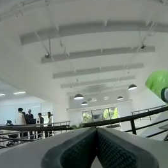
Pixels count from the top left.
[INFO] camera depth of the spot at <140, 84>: 6.18 m
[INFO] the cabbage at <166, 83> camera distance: 0.13 m
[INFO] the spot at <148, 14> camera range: 2.12 m
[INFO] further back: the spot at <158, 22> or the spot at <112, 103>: The spot at <112, 103>
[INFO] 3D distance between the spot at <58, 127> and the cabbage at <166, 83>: 1.59 m
